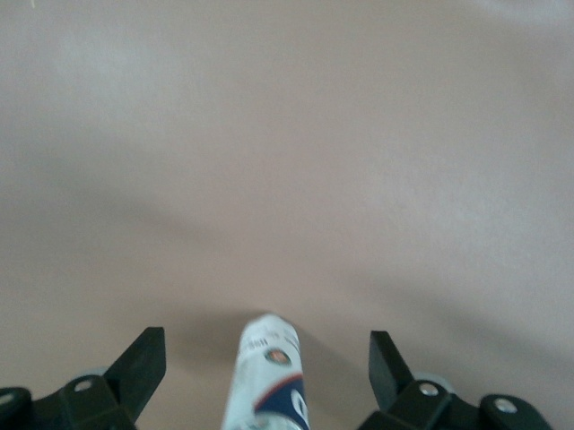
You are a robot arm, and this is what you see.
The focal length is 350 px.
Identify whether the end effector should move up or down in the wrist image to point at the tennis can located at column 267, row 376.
Down.

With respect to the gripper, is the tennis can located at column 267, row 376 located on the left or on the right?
Left.

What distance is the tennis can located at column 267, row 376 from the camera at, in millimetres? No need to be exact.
About 320 mm.

